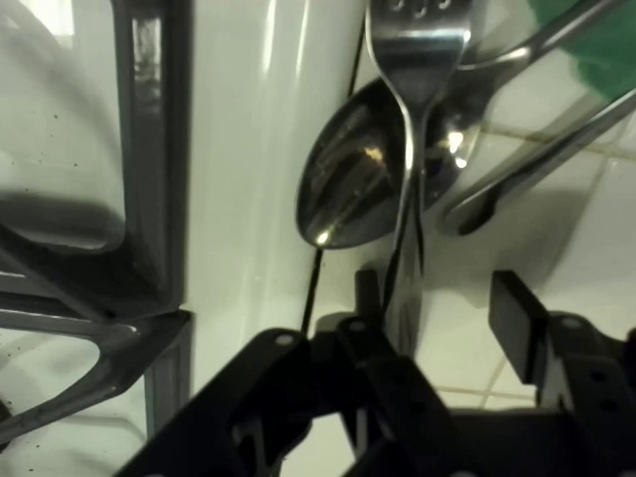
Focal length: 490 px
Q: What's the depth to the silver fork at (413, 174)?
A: 12.8 cm
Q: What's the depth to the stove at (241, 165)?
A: 15.0 cm
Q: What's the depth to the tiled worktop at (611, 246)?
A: 15.8 cm
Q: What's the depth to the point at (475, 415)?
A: 9.4 cm
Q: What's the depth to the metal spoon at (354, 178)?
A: 13.3 cm
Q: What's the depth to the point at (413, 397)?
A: 9.0 cm
